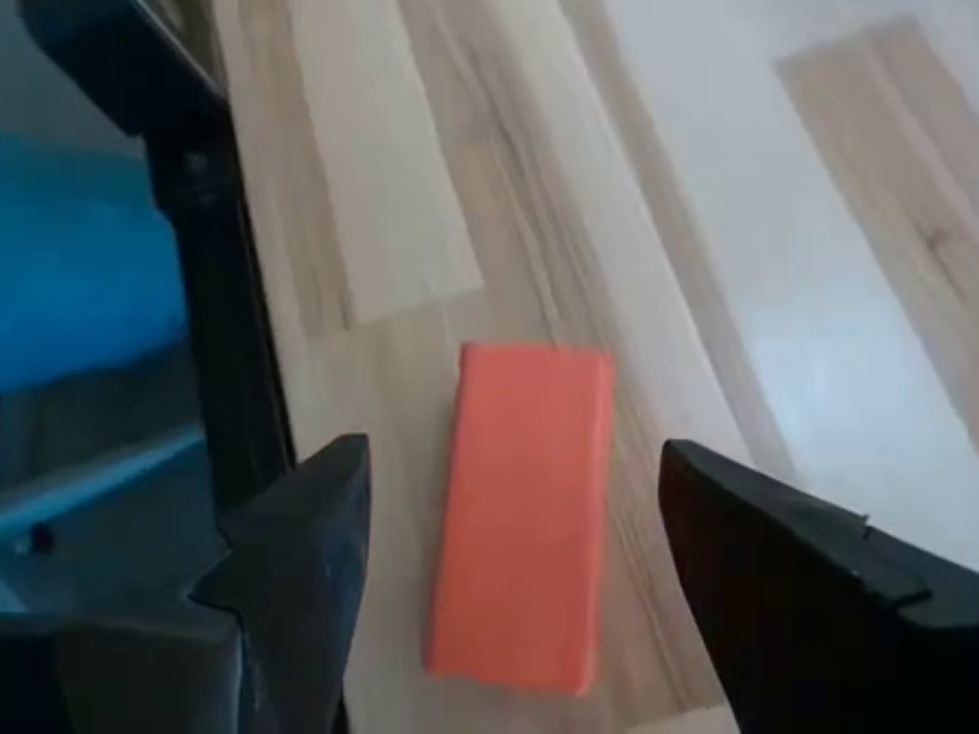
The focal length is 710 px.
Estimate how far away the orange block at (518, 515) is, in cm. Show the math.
Real span: about 2.9 cm
Edges: (448, 507), (602, 525)
Span in pixels = sqrt((602 - 448)^2 + (525 - 507)^2) = 155 px
Depth = focal length * real span / span in pixels = 710 * 2.9 / 155 = 13.3 cm
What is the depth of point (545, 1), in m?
0.198
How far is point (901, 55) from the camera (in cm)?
17.5
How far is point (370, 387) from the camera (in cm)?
17.0
